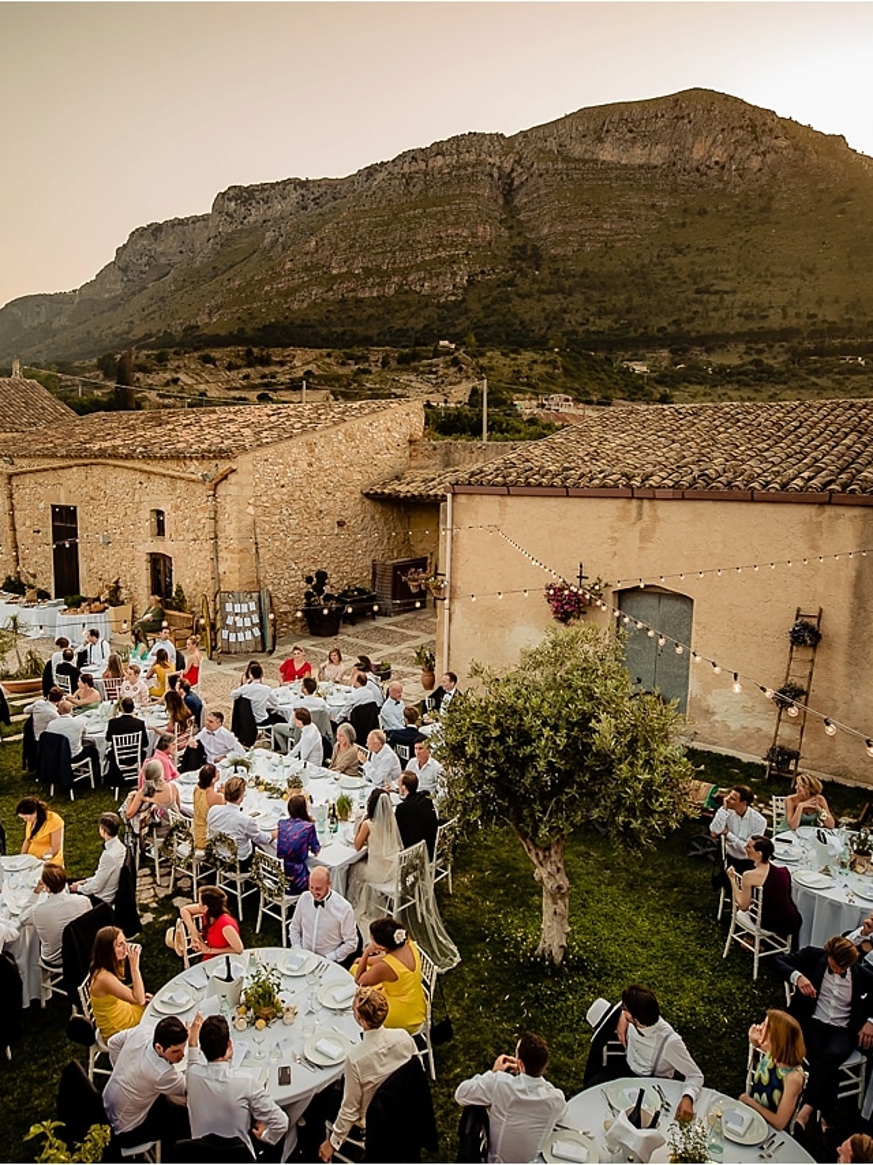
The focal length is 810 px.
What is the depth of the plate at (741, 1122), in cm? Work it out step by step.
Edge pixels: (720, 1127), (769, 1127)
Actual span ≈ 25.3 cm
Apparent span = 769 - 720 = 49 px
Depth = focal length × actual span / apparent span = 810 × 25.3 / 49 = 418.2 cm
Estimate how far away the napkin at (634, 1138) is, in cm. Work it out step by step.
Edge pixels: (610, 1123), (665, 1147)
Actual span ≈ 29.8 cm
Apparent span = √((665 - 610)² + (1147 - 1123)²) = 60 px
Depth = focal length × actual span / apparent span = 810 × 29.8 / 60 = 402.3 cm
